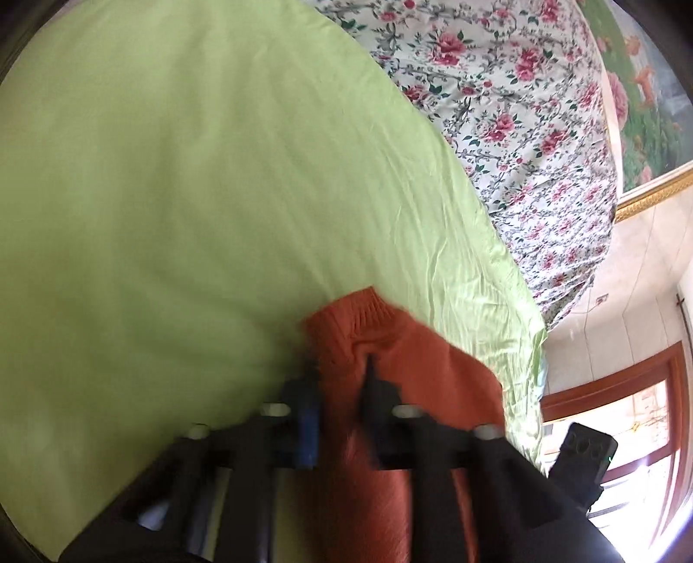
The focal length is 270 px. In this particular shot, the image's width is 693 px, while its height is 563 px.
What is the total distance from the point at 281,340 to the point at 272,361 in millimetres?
11

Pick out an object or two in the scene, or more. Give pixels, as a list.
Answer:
- gold-framed painting (641, 130)

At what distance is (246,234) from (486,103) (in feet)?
1.129

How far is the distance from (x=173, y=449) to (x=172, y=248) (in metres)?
0.071

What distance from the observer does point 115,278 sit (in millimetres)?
68

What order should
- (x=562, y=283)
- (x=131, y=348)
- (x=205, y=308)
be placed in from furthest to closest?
(x=562, y=283)
(x=205, y=308)
(x=131, y=348)

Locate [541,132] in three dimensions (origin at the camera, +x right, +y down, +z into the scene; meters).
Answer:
(0.294, -0.234, 0.258)

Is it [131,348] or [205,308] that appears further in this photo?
[205,308]

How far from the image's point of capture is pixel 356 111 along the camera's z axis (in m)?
0.193

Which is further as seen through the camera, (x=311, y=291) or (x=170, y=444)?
(x=311, y=291)

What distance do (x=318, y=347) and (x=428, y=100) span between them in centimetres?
33.2

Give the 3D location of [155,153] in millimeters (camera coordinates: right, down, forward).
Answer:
(-79, -59, 82)

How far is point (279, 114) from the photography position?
0.138 metres

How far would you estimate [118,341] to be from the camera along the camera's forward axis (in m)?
0.064

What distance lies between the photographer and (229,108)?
11.2 cm

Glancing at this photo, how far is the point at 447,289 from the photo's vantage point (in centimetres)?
27.3

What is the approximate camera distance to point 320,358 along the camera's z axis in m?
0.113

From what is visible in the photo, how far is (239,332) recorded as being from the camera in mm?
101
